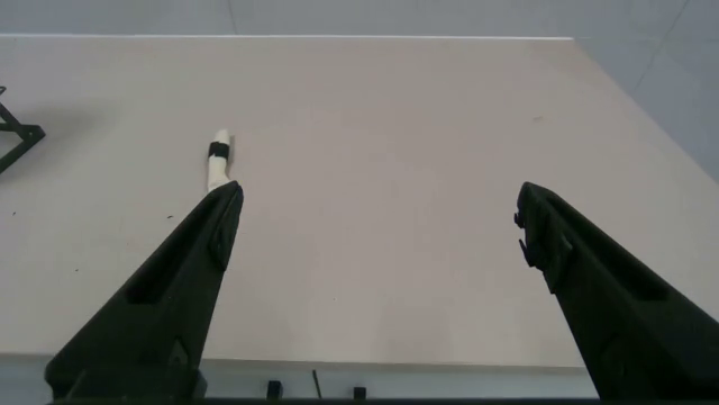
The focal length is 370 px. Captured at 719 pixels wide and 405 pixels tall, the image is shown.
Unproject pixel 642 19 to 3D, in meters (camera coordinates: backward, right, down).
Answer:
(-0.644, 0.507, -0.323)

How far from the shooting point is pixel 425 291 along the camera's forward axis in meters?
0.297

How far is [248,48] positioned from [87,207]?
0.329 meters

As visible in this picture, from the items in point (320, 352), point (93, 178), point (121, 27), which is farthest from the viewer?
point (121, 27)

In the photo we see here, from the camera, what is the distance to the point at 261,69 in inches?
20.47

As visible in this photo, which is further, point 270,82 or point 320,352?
point 270,82

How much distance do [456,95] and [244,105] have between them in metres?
0.276

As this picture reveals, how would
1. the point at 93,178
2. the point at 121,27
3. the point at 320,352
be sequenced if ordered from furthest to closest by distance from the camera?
the point at 121,27
the point at 93,178
the point at 320,352

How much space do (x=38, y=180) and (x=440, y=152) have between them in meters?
0.413

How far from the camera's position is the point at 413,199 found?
14.23 inches

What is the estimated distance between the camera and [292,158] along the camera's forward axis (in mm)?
397

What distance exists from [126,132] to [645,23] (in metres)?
0.852

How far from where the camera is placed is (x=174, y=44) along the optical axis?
55.3cm

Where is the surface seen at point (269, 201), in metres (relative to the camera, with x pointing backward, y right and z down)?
(-0.354, -0.085, 0.000)

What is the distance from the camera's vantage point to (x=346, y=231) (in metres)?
0.335

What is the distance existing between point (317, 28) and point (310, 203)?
0.391 metres

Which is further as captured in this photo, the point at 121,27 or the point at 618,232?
the point at 121,27

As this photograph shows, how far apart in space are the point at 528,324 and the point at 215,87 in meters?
0.455

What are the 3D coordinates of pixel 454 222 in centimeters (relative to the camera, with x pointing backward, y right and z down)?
(-34.5, 9.2, 1.9)

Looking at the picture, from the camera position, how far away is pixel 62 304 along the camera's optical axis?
277 mm

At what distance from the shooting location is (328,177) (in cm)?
37.8

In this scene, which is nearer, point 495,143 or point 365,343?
point 365,343

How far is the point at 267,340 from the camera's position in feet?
0.888
